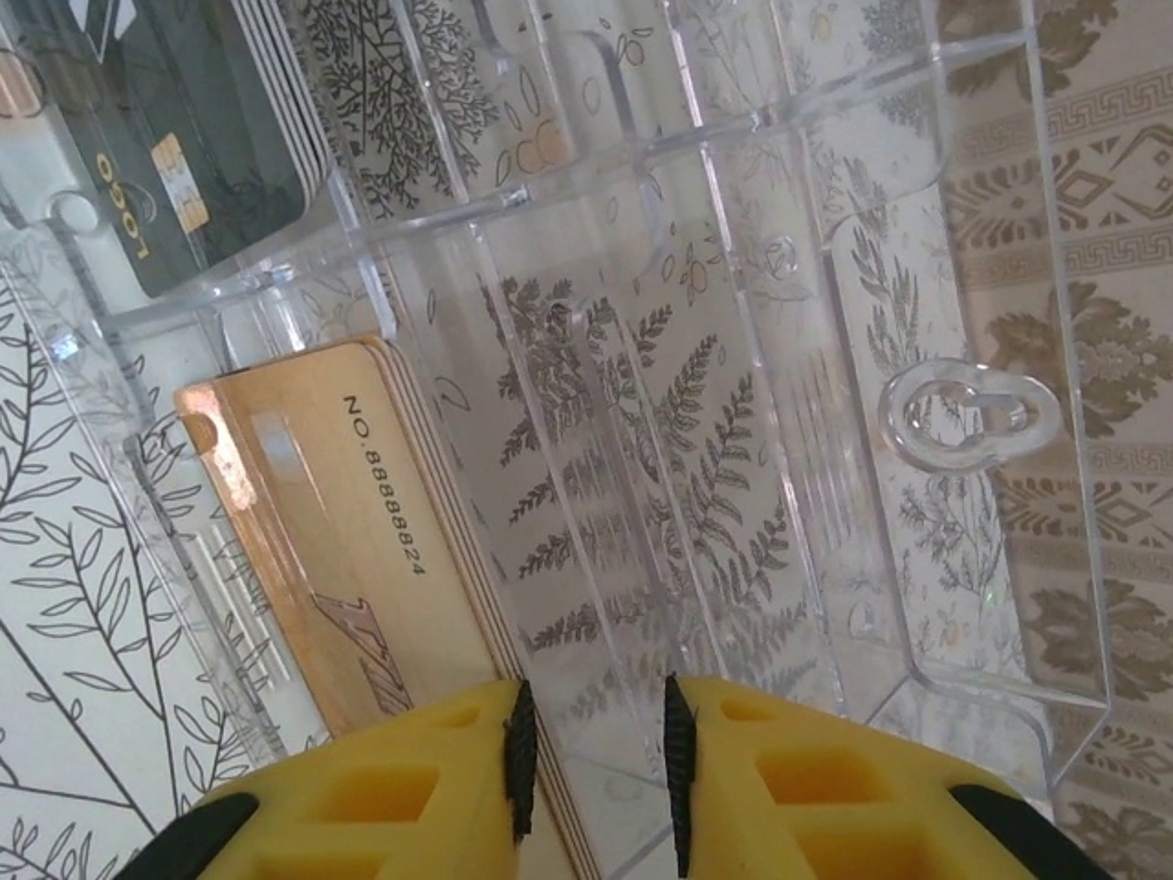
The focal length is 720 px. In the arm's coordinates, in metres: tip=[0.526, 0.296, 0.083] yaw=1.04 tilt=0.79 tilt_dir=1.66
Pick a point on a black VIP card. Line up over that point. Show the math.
Black VIP card: at (173, 92)
Where the gripper would land: (398, 620)
Gap right in the picture ≈ -0.044 m
Gap up in the picture ≈ 0.077 m
Picture right, in the arm's axes = (cos(yaw), sin(yaw)) = (cos(1.04), sin(1.04)) = (0.506, 0.862)
Picture up, in the arm's axes = (-sin(yaw), cos(yaw)) = (-0.862, 0.506)
Move = gap right · picture right + gap up · picture up = -0.044 · (0.506, 0.862) + 0.077 · (-0.862, 0.506) = (-0.089, 0.001) m
New position = tip + move = (0.526, 0.296) + (-0.089, 0.001) = (0.437, 0.297) m
Length of the move = √((-0.089)² + 0.001²) = 0.089 m
Lined up to begin with (within 0.02 m)? 0.089 ≥ 0.02, so no
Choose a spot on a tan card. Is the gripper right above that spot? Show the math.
Tan card: at (316, 444)
Where the gripper would land: (398, 620)
Gap right in the picture ≈ -0.028 m
Gap up in the picture ≈ 0.036 m
Picture right, in the arm's axes = (cos(yaw), sin(yaw)) = (cos(1.04), sin(1.04)) = (0.506, 0.862)
Picture up, in the arm's axes = (-sin(yaw), cos(yaw)) = (-0.862, 0.506)
Move = gap right · picture right + gap up · picture up = -0.028 · (0.506, 0.862) + 0.036 · (-0.862, 0.506) = (-0.045, -0.006) m
New position = tip + move = (0.526, 0.296) + (-0.045, -0.006) = (0.481, 0.290) m
Length of the move = √((-0.045)² + (-0.006)²) = 0.045 m
Lined up (within 0.02 m)? 0.045 ≥ 0.02, so no
